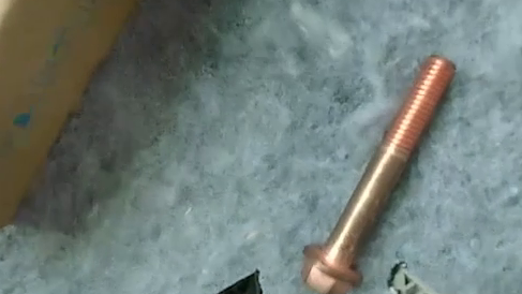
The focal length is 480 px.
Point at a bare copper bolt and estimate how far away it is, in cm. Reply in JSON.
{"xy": [331, 274], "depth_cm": 14.6}
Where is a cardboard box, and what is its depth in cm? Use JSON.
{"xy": [31, 23], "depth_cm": 10.8}
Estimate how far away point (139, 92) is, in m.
0.150
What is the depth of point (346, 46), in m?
0.141
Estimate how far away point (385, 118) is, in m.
0.144
